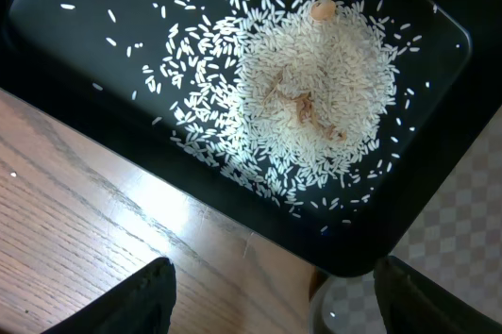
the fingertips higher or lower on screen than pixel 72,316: higher
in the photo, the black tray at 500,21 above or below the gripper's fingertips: above
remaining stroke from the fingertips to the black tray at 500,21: 12.6 cm
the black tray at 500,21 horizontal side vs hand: right
